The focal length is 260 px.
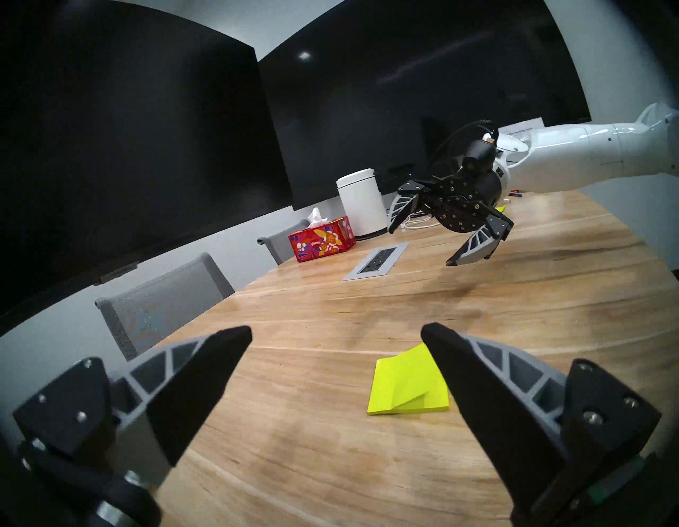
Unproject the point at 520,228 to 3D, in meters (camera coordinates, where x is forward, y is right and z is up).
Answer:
(0.575, 0.436, 0.080)

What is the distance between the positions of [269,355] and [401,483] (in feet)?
0.974

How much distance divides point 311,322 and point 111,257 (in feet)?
1.077

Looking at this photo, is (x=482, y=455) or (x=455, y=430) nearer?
(x=482, y=455)

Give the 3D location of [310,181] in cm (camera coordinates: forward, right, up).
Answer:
(157.9, -16.7, 50.0)

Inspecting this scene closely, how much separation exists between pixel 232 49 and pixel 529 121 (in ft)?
3.893

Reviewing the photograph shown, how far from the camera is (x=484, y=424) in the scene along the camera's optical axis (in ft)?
0.223

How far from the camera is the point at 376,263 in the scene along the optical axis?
69.0 centimetres

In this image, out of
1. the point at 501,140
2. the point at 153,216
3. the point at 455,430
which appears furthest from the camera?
the point at 501,140

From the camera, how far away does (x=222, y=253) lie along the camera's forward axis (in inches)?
95.07

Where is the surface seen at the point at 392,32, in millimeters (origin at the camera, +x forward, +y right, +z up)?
(1088, 265, 1113)

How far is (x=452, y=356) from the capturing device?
0.089 m

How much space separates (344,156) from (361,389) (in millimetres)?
1364

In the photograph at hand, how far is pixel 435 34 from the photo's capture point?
3.325 feet

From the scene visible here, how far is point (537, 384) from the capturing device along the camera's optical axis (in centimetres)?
6.0

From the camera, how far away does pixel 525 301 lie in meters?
0.315

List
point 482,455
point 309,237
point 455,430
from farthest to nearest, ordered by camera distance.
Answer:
point 309,237, point 455,430, point 482,455

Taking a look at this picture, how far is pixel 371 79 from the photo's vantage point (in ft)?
3.999

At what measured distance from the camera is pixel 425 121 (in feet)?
3.869

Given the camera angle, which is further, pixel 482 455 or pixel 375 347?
pixel 375 347

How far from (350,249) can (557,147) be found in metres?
0.726

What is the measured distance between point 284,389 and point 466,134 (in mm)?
1264

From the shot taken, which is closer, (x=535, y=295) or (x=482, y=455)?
(x=482, y=455)
